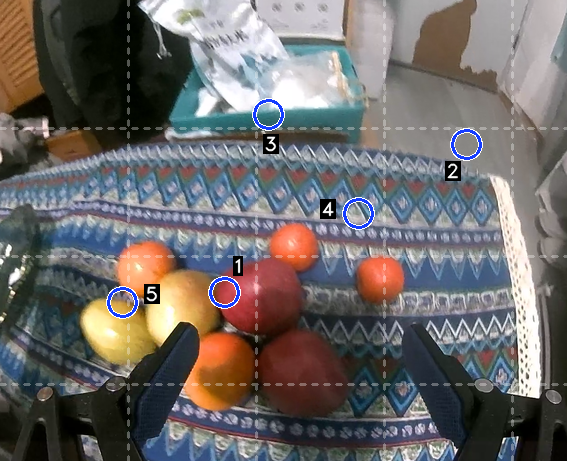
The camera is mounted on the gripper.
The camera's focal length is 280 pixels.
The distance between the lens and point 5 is 0.220 m.
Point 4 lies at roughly 0.307 m from the camera.
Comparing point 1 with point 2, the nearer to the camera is point 1.
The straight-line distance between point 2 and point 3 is 0.894 m.
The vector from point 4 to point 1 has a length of 0.174 m.
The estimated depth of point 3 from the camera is 0.441 m.
